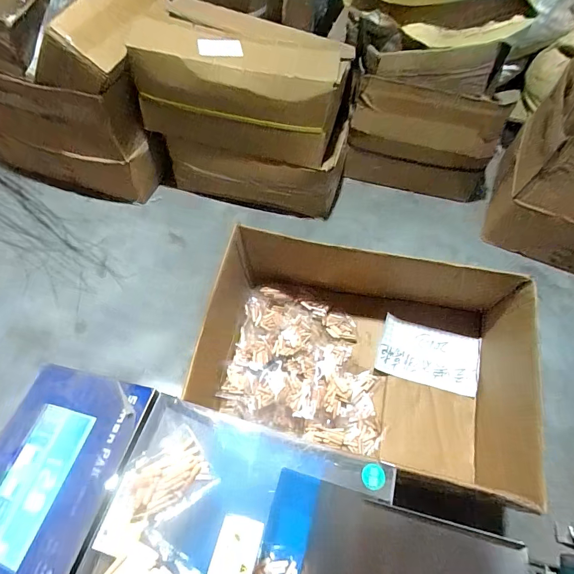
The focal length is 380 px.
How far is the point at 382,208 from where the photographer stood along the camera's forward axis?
3.629ft

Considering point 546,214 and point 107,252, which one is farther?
point 107,252

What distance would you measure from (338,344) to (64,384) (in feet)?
1.760

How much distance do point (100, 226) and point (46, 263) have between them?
17.0 centimetres

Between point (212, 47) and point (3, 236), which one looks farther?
point (3, 236)

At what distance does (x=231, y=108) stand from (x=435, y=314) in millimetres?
656

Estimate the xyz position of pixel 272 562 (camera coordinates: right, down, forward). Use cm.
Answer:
(-1.7, 33.1, 45.8)

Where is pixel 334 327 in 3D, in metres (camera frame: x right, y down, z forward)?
(0.109, 0.091, 0.862)

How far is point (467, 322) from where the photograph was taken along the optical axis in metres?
0.850

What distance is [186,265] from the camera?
985mm

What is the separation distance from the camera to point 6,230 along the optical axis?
3.385 ft

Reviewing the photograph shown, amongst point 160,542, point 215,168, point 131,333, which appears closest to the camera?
point 160,542

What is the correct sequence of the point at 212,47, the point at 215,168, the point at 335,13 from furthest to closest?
1. the point at 335,13
2. the point at 215,168
3. the point at 212,47

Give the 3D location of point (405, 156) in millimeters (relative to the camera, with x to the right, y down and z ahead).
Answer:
(322, -353, 1033)

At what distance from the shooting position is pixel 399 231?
1081 mm

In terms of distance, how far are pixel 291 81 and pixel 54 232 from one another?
2.470 ft

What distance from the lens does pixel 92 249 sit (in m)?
1.031

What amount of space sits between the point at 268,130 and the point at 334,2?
0.897 meters

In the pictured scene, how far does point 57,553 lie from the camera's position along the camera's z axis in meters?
0.385

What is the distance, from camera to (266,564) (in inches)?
17.95

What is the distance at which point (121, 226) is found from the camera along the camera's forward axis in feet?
3.527

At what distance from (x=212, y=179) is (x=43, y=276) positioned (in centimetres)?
50.3

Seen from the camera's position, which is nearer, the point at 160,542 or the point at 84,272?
the point at 160,542
